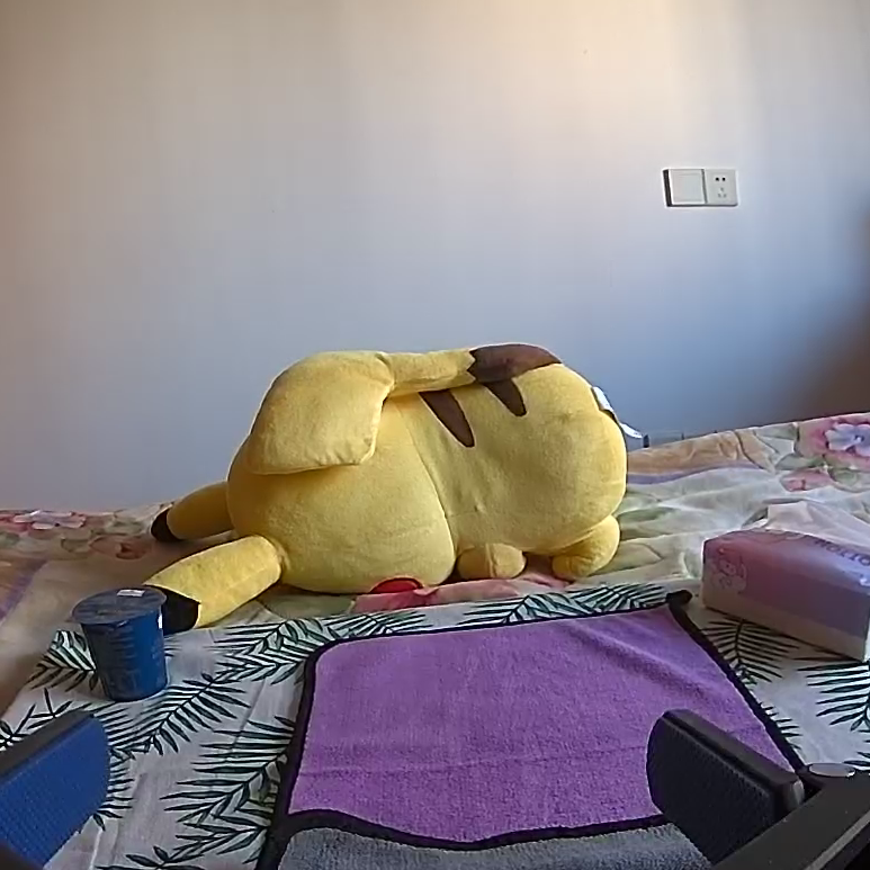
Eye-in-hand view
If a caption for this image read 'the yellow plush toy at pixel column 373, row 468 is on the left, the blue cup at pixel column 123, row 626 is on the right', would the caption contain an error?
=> Yes.
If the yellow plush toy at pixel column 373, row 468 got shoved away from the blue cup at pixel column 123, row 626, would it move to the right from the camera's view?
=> Yes.
